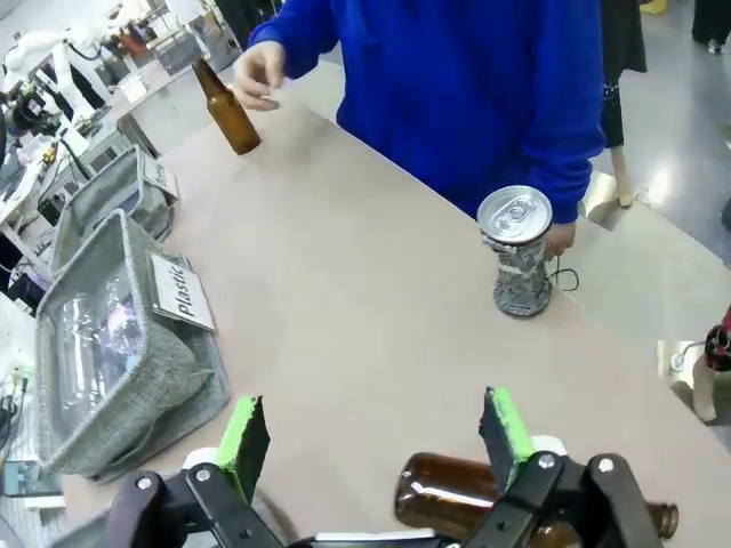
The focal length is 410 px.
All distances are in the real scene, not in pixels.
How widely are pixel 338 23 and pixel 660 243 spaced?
56.15 inches

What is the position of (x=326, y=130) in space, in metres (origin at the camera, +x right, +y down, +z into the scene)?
(-0.065, -0.257, 0.644)

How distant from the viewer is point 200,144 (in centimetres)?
79.2

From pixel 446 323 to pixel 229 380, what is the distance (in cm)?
22.5

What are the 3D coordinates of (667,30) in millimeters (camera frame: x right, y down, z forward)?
(2531, -2143, 2264)

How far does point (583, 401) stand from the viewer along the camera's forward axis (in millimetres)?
280

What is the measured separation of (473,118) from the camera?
0.491m

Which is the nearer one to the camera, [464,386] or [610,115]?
[464,386]

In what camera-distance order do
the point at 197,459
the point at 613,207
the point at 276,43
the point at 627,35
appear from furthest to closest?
the point at 613,207
the point at 627,35
the point at 276,43
the point at 197,459

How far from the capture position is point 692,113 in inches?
64.23

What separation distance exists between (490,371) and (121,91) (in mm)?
2369

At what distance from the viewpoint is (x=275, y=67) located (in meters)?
0.484

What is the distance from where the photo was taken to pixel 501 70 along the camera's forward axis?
430 mm

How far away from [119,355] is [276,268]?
0.717 feet

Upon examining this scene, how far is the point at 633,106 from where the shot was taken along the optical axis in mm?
1793

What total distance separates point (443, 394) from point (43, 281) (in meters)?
2.450

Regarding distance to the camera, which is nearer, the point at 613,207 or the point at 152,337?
the point at 152,337

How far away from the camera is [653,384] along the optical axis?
10.40 inches

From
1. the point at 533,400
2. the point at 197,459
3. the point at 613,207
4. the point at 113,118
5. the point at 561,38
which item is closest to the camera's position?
the point at 197,459

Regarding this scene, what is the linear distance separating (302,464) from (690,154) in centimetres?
215.4

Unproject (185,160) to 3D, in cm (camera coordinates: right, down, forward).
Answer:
(-37.2, -25.9, 76.7)

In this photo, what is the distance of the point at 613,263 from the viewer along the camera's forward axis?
4.325 ft
